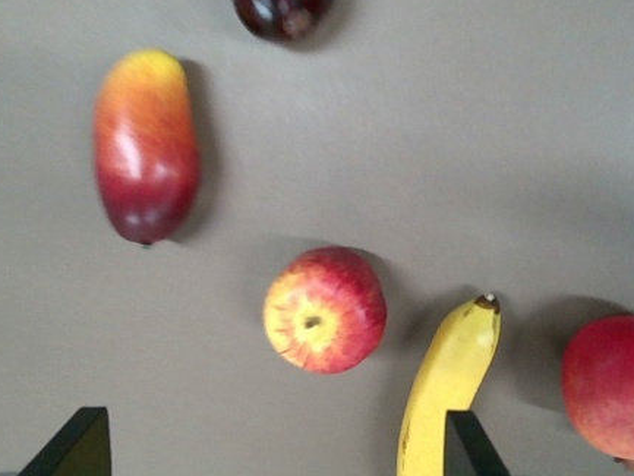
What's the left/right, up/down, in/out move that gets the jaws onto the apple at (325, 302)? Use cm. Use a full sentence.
The hand-frame displacement from the fingertips to the apple at (325, 302) is 1.8 centimetres to the right, 0.6 centimetres up and 15.3 centimetres forward.
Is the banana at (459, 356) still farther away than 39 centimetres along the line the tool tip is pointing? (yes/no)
No
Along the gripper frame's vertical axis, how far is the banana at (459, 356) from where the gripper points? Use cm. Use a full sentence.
In the tool frame, the vertical correction needed to align with the banana at (459, 356) is 3.0 centimetres down.
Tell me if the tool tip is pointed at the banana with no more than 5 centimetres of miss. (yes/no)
No
